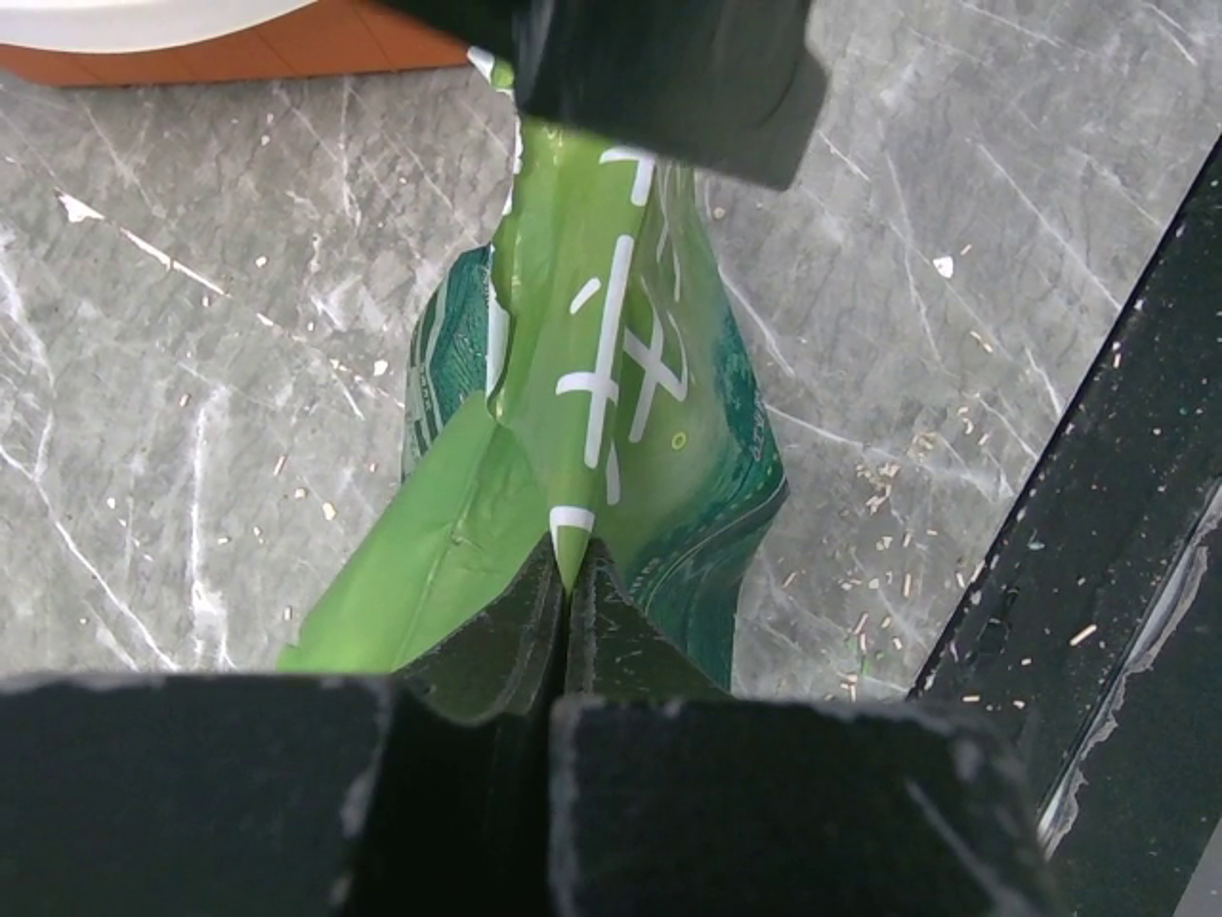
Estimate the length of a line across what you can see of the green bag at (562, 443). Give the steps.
Physical size ≈ 11.9 cm
Endpoints: (407, 393), (776, 512)
Apparent size = √((776 - 407)² + (512 - 393)²) = 388 px
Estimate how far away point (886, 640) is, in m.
0.296
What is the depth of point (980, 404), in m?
0.307
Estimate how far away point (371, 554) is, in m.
0.179
